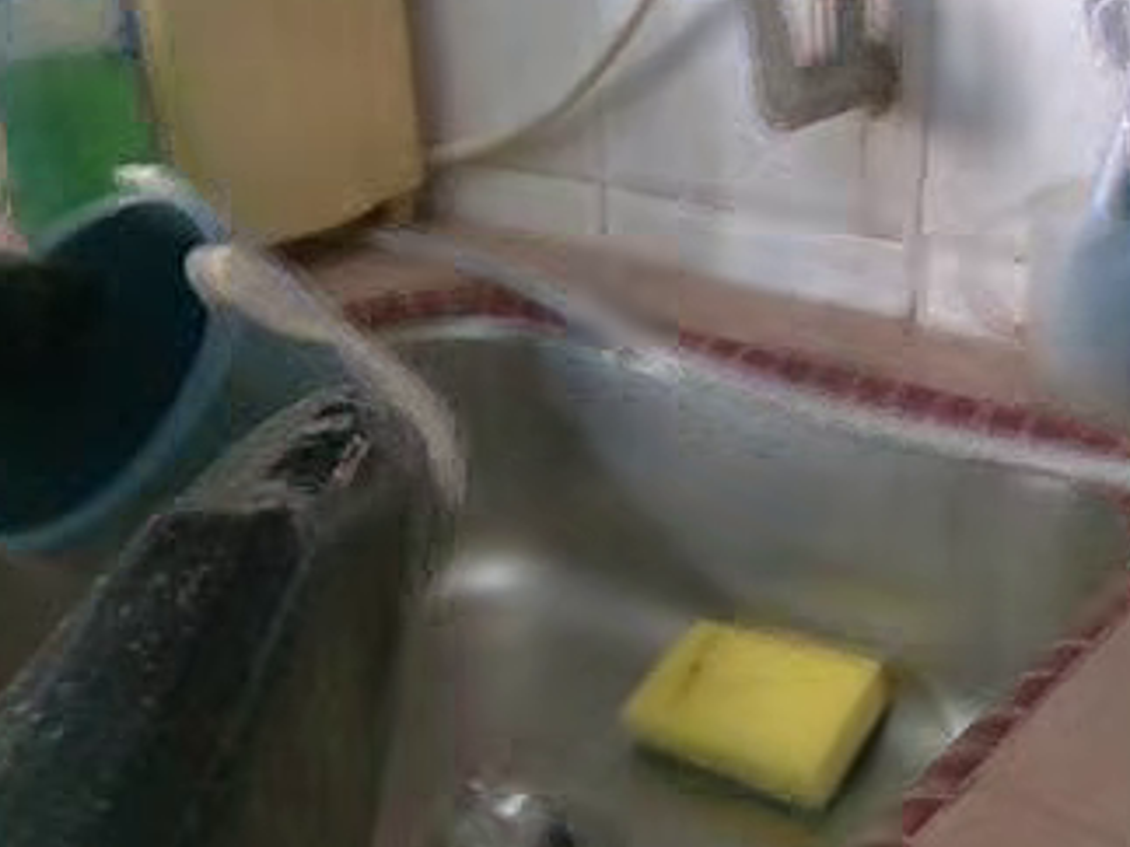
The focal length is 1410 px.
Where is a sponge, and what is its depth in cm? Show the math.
Position in the image: (757, 712)
Endpoints: (654, 662), (868, 748)
Size in pixels = √((868 - 654)² + (748 - 662)²) = 231 px
True size ≈ 10.2 cm
Depth = focal length · true size / size in pixels = 1410 · 10.2 / 231 = 62.3 cm
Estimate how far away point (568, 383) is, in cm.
67.2
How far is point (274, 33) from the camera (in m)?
0.693
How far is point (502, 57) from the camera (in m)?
0.760
